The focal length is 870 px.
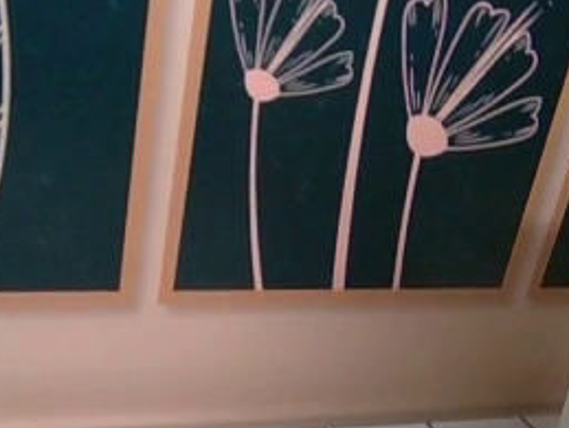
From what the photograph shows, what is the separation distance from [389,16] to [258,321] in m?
0.257

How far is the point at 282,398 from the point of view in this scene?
756 mm

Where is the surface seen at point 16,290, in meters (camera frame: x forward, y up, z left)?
(0.627, -0.057, 0.199)

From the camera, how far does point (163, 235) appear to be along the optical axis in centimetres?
65.8

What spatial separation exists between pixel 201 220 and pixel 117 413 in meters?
0.178

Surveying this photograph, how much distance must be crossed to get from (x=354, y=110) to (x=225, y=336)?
0.207 meters

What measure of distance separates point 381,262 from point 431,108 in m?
0.131

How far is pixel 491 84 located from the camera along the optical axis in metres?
0.719

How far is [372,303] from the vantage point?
755 millimetres

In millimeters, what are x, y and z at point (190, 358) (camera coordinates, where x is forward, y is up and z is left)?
(705, -120, 78)

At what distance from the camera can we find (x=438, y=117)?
2.336ft

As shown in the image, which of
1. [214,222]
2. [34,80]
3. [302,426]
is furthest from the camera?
[302,426]

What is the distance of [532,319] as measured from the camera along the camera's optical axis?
83.2 centimetres

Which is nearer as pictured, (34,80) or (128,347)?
(34,80)

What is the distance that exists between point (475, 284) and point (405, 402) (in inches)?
4.99

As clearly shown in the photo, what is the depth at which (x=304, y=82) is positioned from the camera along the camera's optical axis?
2.158ft

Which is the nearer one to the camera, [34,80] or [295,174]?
[34,80]

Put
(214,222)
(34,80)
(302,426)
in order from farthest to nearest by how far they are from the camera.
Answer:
1. (302,426)
2. (214,222)
3. (34,80)

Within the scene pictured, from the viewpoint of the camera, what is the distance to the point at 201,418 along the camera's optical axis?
28.36 inches

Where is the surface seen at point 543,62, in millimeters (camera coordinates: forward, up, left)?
(730, 117, -203)

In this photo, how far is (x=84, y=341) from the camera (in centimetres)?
66.3

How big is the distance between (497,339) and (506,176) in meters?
0.161

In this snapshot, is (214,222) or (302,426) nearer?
(214,222)
